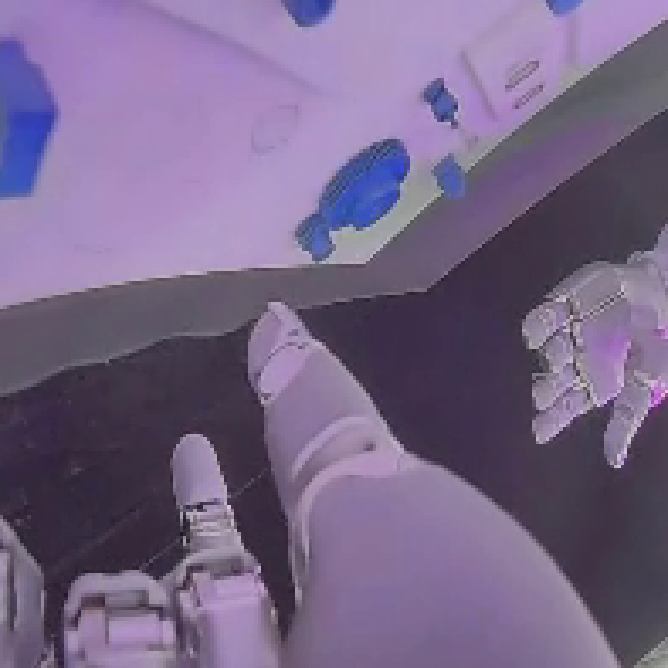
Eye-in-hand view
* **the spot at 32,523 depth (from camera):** 58 centimeters
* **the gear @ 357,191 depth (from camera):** 27 centimeters
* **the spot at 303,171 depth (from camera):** 25 centimeters
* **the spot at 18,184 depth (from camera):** 9 centimeters
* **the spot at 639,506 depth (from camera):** 105 centimeters
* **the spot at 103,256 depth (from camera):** 19 centimeters
